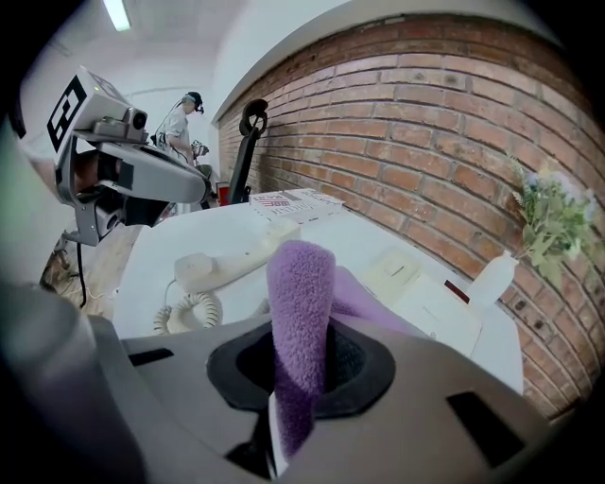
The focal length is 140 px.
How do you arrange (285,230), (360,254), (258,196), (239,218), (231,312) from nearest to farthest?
(231,312)
(285,230)
(360,254)
(239,218)
(258,196)

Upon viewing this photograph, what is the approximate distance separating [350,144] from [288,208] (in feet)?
1.026

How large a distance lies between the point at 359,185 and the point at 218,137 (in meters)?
2.848

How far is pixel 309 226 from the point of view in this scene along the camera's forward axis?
355 millimetres

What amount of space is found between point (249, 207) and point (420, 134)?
51.0 centimetres

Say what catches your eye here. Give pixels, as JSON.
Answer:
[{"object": "coiled cord", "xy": [190, 313]}]

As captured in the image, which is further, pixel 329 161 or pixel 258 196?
pixel 329 161

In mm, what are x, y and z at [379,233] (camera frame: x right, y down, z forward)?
(210, -21, 373)

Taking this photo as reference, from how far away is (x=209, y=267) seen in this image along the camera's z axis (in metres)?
0.147

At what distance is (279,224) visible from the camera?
24.8cm

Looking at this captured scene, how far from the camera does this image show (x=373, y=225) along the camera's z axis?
41.7 centimetres

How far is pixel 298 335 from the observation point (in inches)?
2.40

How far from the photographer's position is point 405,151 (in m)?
0.291

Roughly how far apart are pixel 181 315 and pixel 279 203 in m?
0.312

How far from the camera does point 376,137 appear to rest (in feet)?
1.095

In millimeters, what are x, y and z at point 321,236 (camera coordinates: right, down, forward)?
(39, -11, 319)

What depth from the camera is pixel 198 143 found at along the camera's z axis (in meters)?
1.049

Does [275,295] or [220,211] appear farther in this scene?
[220,211]
